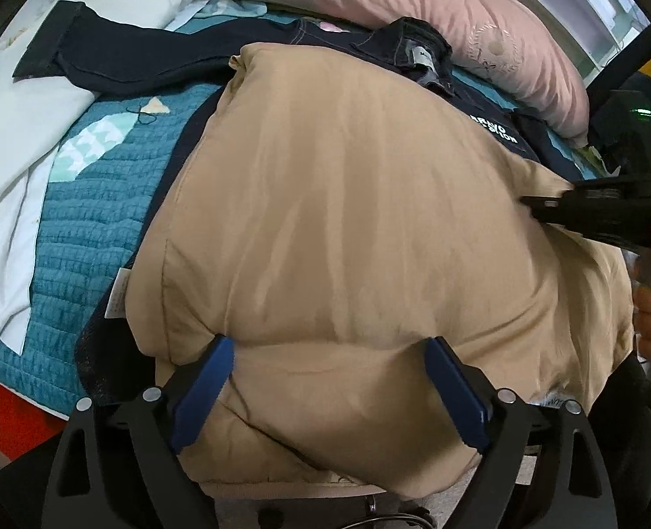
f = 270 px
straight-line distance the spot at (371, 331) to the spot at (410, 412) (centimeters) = 4.2
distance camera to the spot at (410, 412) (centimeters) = 9.9
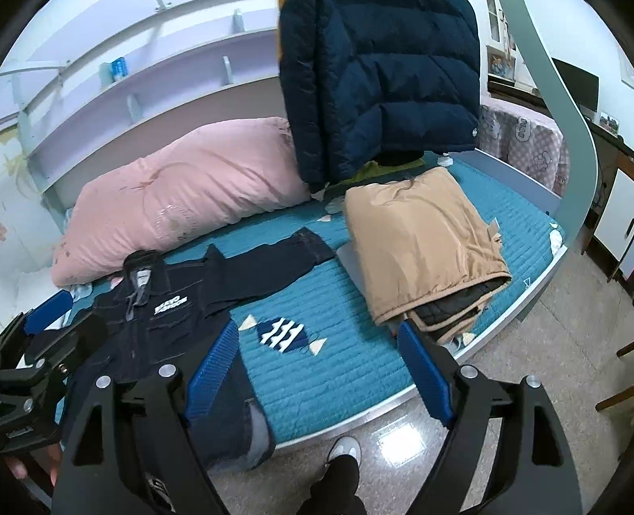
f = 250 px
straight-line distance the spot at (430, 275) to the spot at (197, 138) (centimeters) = 75.5
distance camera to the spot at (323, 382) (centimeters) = 35.0
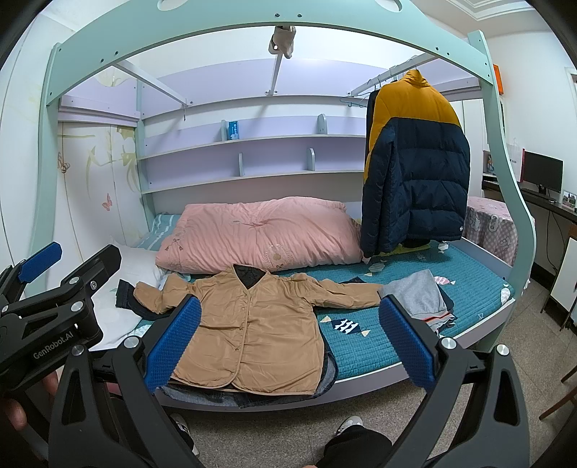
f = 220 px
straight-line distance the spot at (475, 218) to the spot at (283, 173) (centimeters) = 117.3
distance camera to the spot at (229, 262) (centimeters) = 92.3
